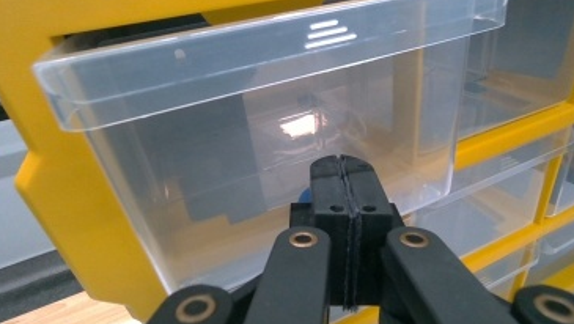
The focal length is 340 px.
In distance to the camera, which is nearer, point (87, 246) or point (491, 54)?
point (87, 246)

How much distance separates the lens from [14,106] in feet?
0.28

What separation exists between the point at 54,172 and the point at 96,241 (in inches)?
1.02

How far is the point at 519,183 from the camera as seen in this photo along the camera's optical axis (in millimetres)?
217

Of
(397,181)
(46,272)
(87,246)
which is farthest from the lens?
(46,272)

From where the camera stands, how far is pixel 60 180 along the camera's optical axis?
98mm

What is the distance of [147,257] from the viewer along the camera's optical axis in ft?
0.39

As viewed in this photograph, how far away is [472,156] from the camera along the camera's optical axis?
175mm

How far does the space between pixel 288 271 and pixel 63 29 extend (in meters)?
0.08

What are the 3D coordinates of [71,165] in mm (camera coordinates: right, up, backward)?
(-59, -1, -97)

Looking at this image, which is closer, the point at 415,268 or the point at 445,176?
the point at 415,268

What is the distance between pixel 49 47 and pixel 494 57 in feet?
0.60

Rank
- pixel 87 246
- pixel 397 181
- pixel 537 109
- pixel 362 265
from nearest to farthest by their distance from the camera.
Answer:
pixel 362 265 < pixel 87 246 < pixel 397 181 < pixel 537 109

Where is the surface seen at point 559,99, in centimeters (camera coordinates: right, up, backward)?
(16.0, 3.7, -19.2)

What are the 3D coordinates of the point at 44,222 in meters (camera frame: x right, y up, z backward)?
(-0.070, -0.018, -0.101)

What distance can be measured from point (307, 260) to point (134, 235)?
2.82 inches

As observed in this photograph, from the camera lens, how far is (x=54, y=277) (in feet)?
4.48

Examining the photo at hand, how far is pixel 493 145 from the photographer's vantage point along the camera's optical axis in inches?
7.04

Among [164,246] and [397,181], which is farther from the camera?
[397,181]

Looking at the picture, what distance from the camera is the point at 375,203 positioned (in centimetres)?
8.5

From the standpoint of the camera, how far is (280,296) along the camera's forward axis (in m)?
0.06

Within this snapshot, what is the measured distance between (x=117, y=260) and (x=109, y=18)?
0.244ft

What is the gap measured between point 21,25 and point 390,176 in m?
0.14
